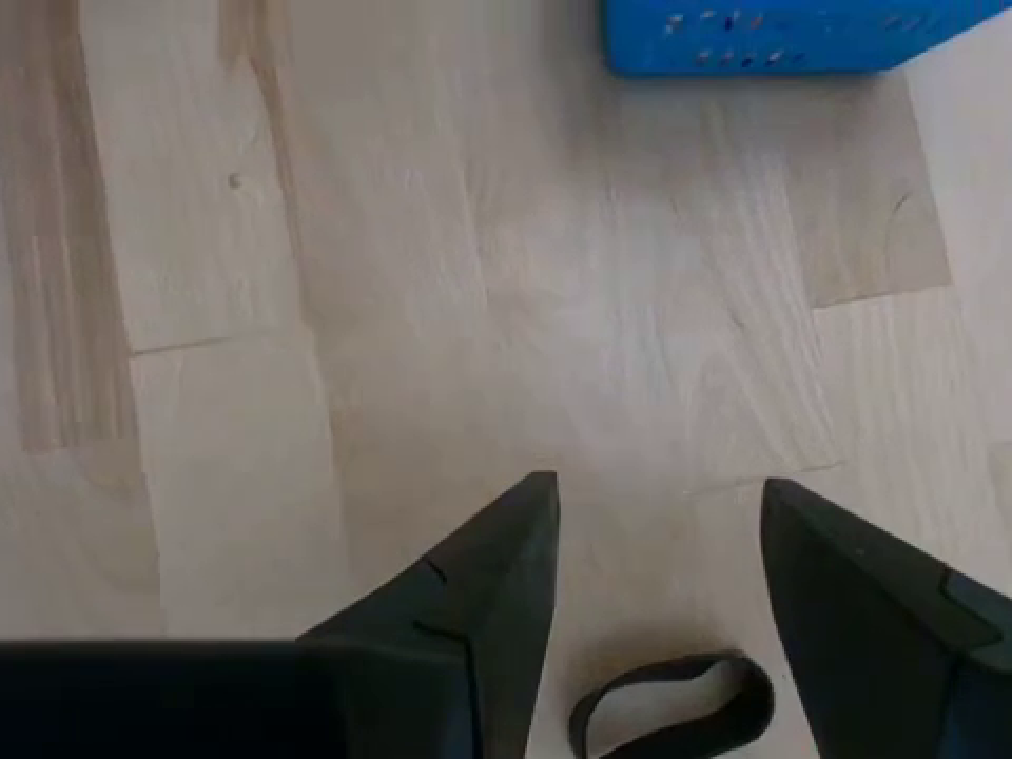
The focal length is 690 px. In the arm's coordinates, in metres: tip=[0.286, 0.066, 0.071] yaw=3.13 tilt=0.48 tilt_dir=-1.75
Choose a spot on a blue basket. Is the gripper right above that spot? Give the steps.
Blue basket: pixel (686, 39)
Spot straight below the gripper: (612, 485)
Gap right in the picture ~ 0.015 m
Gap up in the picture ~ 0.113 m
Picture right, in the arm's axes = (cos(yaw), sin(yaw)) = (cos(3.13), sin(3.13)) = (-1.000, 0.012)
Picture up, in the arm's axes = (-sin(yaw), cos(yaw)) = (-0.012, -1.000)
Move = gap right * picture right + gap up * picture up = 0.015 * (-1.000, 0.012) + 0.113 * (-0.012, -1.000) = (-0.016, -0.113) m
Target = tip + move = (0.286, 0.066) + (-0.016, -0.113) = (0.270, -0.047) m
Distance to move = sqrt((-0.016)**2 + (-0.113)**2) = 0.114 m
Lined up (within 0.02 m)? 0.114 >= 0.02, so no
